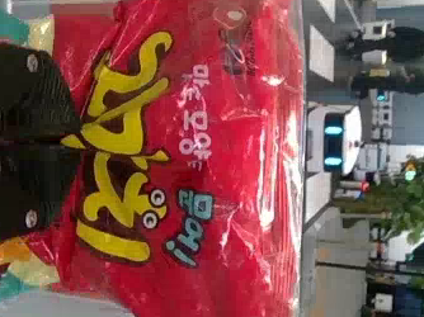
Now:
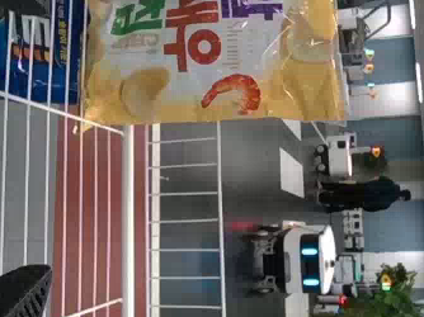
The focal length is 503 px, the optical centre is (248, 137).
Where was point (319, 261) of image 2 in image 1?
[342, 141]
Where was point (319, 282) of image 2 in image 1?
[341, 161]
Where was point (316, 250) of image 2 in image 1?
[341, 129]
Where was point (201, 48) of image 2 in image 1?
out of view
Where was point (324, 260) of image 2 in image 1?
[348, 140]
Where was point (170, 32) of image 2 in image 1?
out of view
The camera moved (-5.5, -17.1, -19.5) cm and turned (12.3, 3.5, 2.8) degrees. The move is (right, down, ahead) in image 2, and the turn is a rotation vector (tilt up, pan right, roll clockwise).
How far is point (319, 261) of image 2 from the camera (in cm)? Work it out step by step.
Match in image 1: (342, 141)
Lens distortion: small
Corrected for the turn = (342, 141) rotated by (-12.3, -3.5, -2.8) degrees = (315, 246)
Shift in y = 246 - 261 = -15 px
Pixels from centre = 246 - 137 = 109 px
Depth = (focal length * move down - pixels from centre * move ahead) / shift = (503 * (-17.1) - 109 * (-19.5)) / (-15) = (-8601.3 - (-2125.5)) / (-15) = -6475.8 / (-15) = 431.7 cm
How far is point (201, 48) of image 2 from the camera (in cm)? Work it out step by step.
Match in image 1: out of view, so can't triangulate
Estimated depth ≈ 41.8 cm
